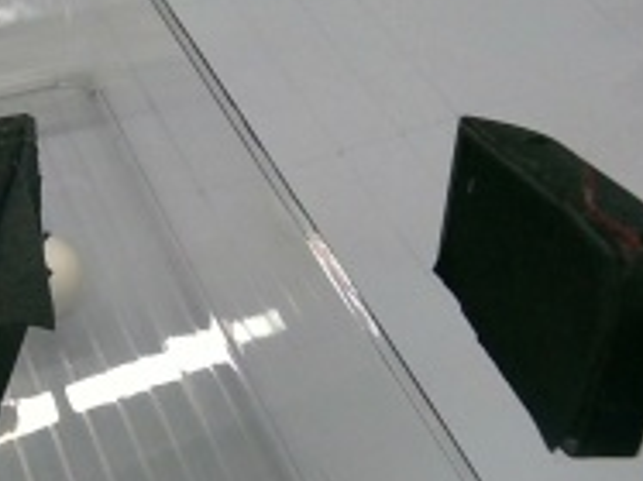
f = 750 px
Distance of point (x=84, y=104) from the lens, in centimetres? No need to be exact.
28 centimetres
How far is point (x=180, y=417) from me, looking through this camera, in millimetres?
219 millimetres
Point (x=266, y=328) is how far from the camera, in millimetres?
243 millimetres
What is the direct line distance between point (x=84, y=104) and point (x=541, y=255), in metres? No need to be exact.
0.23 metres
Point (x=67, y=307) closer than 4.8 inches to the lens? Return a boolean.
false
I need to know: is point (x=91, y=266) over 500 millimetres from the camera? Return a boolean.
false
